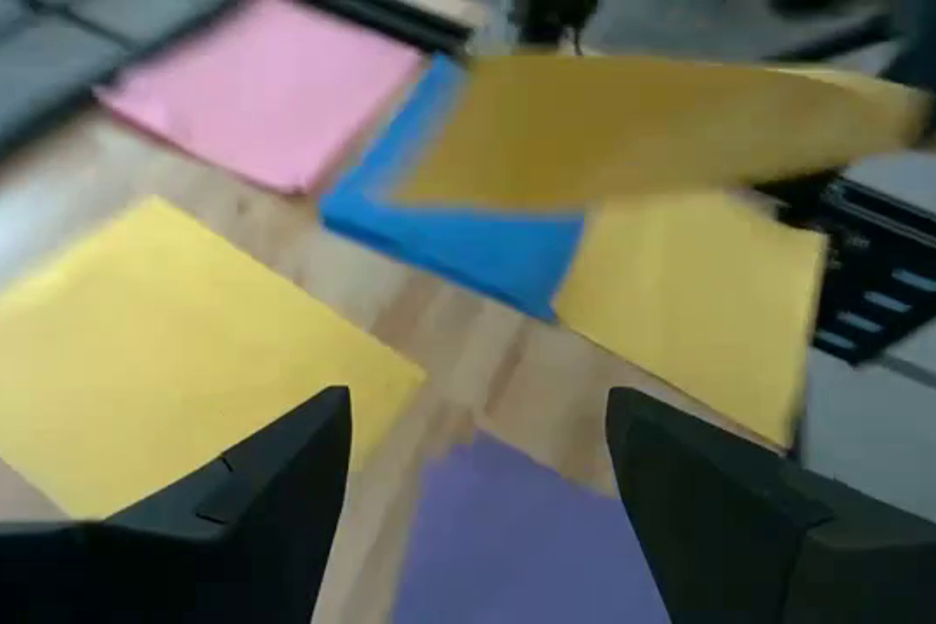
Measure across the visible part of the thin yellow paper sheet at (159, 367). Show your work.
True size ≈ 23.6 cm
Endpoints: (64, 510), (238, 251)
Size in pixels = √((238 − 64)² + (510 − 251)²) = 312 px
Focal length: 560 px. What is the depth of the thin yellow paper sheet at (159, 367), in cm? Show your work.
Distance = focal length × true size ÷ size in pixels = 560 × 23.6 ÷ 312 = 42.4 cm
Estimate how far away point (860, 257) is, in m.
0.679
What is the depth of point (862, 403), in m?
1.546
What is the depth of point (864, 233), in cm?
66.1
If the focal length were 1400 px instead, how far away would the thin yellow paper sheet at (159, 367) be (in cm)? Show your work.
Distance = focal length × true size ÷ size in pixels = 1400 × 23.6 ÷ 312 = 105.9 cm
